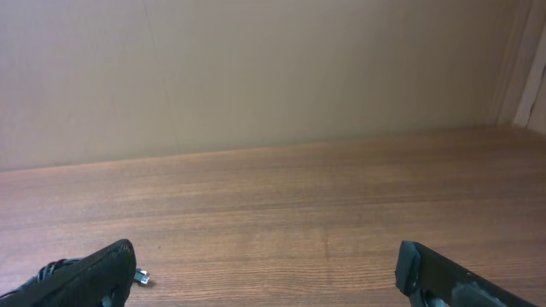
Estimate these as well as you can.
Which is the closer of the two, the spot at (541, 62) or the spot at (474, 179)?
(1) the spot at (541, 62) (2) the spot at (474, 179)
(2)
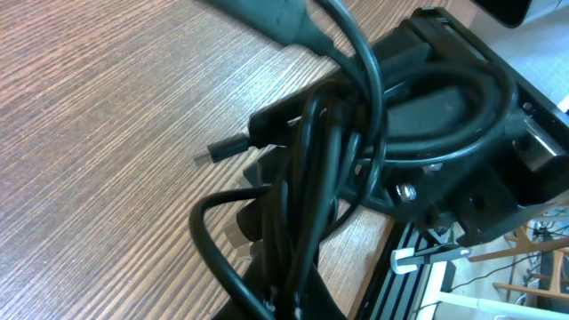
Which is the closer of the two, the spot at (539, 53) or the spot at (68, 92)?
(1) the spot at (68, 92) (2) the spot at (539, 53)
(2)
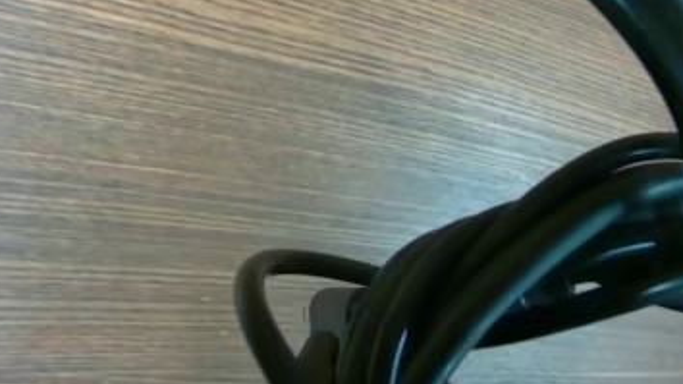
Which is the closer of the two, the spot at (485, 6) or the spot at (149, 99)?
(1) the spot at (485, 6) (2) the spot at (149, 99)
(2)
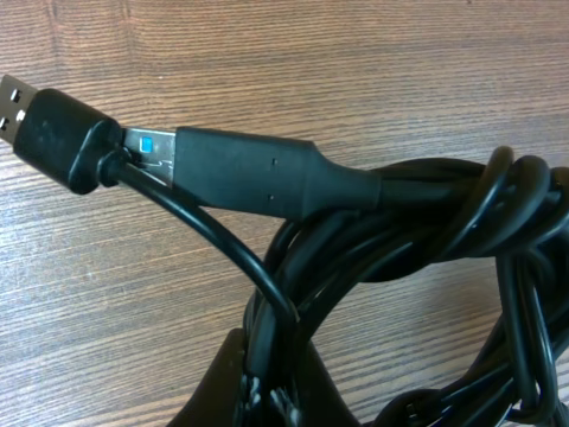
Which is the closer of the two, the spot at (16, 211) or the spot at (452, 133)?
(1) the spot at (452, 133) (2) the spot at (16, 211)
(2)
